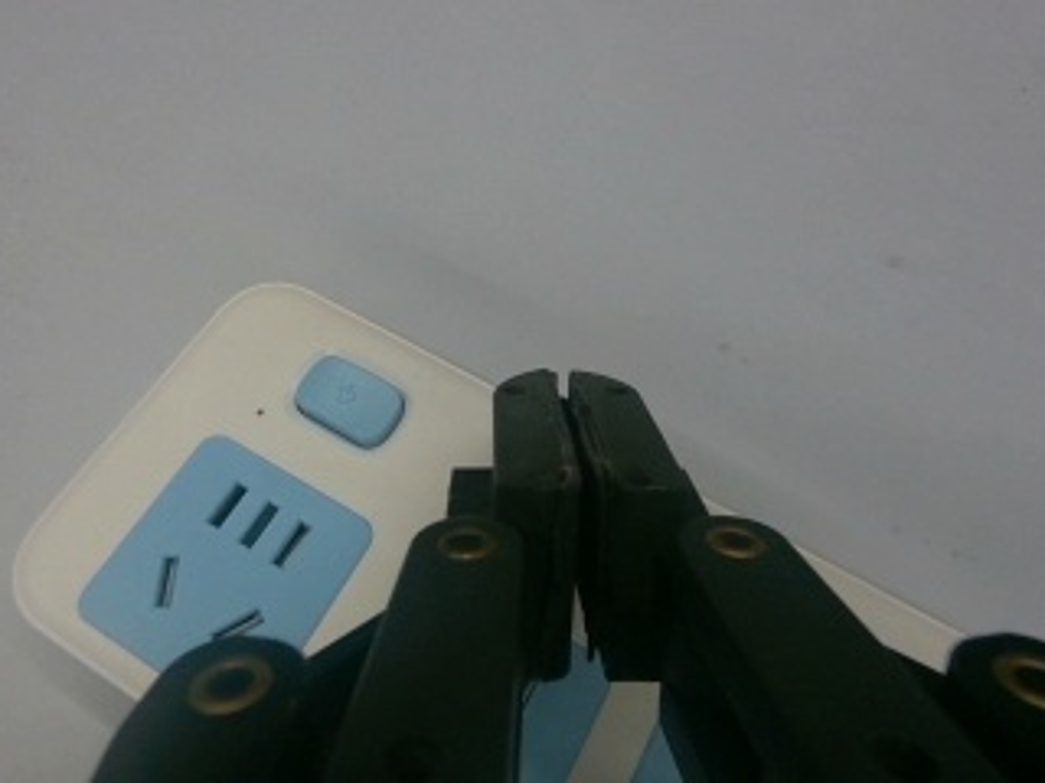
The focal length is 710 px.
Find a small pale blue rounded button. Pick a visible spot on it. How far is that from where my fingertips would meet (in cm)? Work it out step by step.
Where the fingertips would meet: at (554, 432), depth ≈ 11.2 cm
Small pale blue rounded button: at (347, 399), depth ≈ 12.0 cm
Forward = object depth − fingertip depth = 12.0 − 11.2 = 0.8 cm
Right of the fingertips ≈ -3.4 cm
Down from the fingertips ≈ -0.5 cm
Total distance = √(forward² + right² + down²) = √(0.8² + (-3.4)² + (-0.5)²) = 3.5 cm
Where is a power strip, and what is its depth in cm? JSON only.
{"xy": [233, 523], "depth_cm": 11.2}
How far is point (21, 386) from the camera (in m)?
0.15
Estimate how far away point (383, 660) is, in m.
0.06
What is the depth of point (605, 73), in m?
0.20
